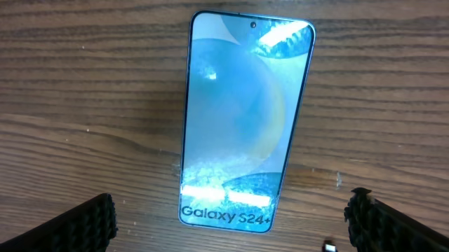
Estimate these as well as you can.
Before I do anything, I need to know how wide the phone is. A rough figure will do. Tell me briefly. About 74 mm, judging by the image.
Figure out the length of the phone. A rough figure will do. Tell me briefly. Looks like 156 mm.
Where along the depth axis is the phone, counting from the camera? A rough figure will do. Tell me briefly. Approximately 138 mm.
